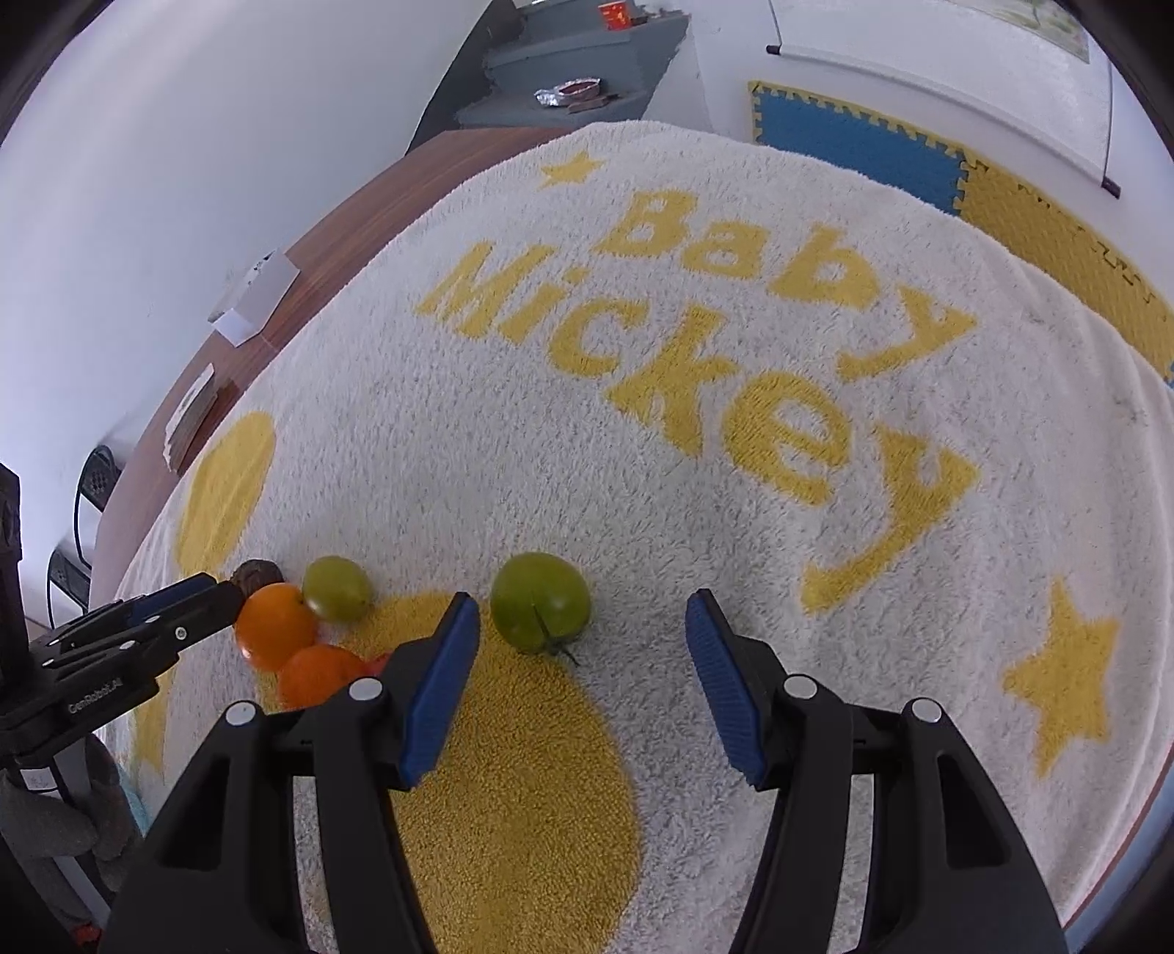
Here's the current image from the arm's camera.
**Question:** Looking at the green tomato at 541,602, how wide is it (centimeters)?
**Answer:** 2.9 cm

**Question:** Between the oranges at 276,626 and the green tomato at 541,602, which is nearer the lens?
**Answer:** the green tomato

